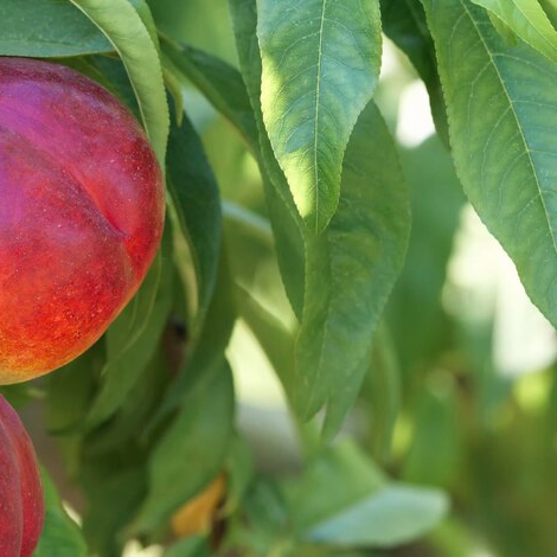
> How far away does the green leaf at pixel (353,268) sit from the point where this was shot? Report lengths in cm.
About 47.5 cm
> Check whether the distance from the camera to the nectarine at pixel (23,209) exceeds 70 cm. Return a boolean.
False
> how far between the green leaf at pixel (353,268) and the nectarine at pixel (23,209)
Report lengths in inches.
About 3.4 in
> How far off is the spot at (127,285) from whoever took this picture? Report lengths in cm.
About 44.9 cm
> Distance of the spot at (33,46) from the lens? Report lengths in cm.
About 45.4 cm
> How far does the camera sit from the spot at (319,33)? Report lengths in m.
About 0.432 m
